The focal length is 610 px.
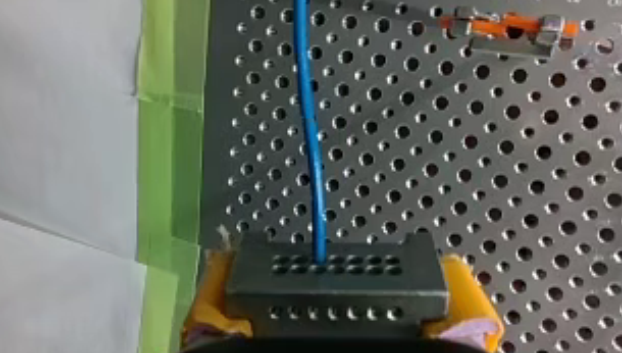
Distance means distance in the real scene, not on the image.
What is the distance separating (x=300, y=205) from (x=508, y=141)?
0.137m

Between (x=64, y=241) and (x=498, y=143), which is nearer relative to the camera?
(x=498, y=143)

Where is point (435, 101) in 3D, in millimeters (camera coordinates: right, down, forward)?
(73, -44, 356)

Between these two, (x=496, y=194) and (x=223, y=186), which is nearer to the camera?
(x=496, y=194)

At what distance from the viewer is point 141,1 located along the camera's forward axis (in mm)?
413

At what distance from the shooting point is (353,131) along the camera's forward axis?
377 mm

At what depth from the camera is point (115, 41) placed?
0.427 meters

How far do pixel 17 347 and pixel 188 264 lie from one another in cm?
20.5

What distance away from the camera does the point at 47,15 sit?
1.458 feet

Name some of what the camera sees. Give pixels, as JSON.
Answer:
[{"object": "grey perforated connector block", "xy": [339, 276]}]

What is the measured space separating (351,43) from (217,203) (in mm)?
142

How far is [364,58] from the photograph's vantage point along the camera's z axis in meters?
0.366

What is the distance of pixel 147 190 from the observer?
0.439 m

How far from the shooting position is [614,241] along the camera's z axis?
33.6cm

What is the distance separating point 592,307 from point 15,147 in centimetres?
42.3

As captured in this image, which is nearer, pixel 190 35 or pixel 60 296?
pixel 190 35

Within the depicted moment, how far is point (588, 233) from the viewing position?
0.340 m

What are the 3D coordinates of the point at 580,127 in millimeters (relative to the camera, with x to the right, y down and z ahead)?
(147, -27, 332)
